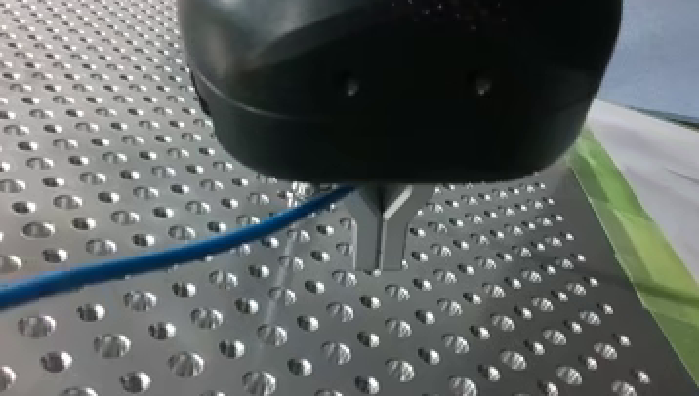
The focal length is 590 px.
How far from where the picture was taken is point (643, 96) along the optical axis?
72.5cm

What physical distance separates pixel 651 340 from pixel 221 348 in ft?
0.561

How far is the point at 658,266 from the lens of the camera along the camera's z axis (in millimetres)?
301

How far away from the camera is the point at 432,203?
11.43 inches

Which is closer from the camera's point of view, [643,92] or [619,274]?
[619,274]

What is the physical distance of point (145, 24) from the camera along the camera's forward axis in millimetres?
417

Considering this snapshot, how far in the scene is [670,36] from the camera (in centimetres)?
85.7

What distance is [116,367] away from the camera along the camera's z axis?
5.83 inches

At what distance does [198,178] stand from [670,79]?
70.8cm

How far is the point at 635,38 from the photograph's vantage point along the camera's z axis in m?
0.837

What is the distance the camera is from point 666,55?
31.87 inches

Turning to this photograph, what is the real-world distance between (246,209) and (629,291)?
0.174m

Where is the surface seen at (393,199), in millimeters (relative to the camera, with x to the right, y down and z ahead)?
(11, 1, 152)

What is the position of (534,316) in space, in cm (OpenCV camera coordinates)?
(7.0, 4.6, 22.7)

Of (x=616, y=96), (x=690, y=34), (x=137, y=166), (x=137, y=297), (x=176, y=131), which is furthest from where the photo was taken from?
(x=690, y=34)

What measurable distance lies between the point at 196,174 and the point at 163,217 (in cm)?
3.3

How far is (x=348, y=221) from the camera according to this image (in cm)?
25.1

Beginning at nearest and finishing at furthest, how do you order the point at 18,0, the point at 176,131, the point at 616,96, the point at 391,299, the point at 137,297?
the point at 137,297, the point at 391,299, the point at 176,131, the point at 18,0, the point at 616,96

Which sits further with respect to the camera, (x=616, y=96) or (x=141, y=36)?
(x=616, y=96)

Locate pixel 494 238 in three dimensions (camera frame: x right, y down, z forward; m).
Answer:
(0.067, 0.019, 0.276)

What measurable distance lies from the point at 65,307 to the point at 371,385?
0.089 metres

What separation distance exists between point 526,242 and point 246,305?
15.0 centimetres

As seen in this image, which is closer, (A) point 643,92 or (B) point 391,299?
(B) point 391,299
